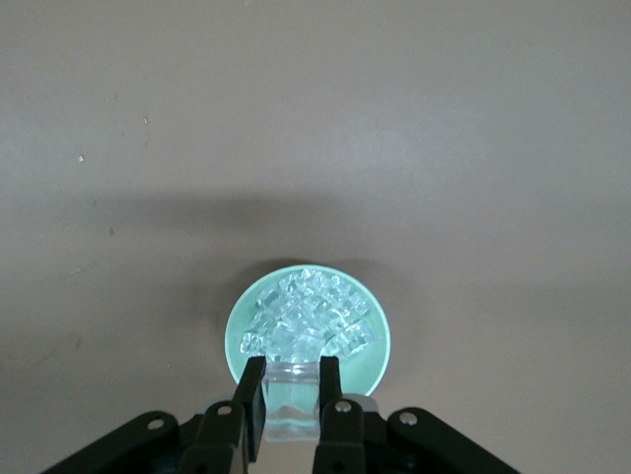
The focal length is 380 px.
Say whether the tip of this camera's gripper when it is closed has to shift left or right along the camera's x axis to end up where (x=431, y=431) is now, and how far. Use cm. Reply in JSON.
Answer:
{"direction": "right", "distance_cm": 4.1}

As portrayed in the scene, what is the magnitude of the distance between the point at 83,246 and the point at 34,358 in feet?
0.41

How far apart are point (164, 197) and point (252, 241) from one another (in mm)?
88

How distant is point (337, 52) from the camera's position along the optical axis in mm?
322

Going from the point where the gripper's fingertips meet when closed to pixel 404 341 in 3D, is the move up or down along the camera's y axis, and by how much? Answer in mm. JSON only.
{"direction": "down", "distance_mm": 37}

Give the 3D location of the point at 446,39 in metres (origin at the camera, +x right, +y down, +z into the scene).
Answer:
(0.108, -0.168, 0.320)

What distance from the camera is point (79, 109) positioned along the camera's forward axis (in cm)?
33.0

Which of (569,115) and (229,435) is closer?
(229,435)

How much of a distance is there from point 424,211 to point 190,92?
23.0 cm

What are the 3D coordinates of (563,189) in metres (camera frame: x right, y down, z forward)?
(0.219, -0.044, 0.337)

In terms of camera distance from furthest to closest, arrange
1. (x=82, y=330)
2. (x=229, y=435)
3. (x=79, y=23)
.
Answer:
1. (x=82, y=330)
2. (x=79, y=23)
3. (x=229, y=435)

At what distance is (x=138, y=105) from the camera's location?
33.0 cm

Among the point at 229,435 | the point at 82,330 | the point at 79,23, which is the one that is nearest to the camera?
the point at 229,435

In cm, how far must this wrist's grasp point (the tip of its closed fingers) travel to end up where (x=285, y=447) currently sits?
25.8

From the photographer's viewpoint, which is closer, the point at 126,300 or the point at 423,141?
the point at 423,141

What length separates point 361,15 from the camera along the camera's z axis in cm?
31.8

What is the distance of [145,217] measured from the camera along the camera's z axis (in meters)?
0.34

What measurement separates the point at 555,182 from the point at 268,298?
272mm

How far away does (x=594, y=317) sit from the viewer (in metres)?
0.35

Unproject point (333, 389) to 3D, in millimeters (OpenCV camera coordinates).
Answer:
(5, 51, 129)

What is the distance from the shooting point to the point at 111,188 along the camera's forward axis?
1.117 feet

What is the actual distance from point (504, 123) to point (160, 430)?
1.118 feet

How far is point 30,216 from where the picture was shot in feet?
1.13

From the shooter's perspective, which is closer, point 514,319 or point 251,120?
point 251,120

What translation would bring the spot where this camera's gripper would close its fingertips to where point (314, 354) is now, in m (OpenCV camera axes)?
(0.007, 0.041, 0.168)

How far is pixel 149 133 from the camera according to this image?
33.3 cm

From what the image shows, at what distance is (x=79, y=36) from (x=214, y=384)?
333 mm
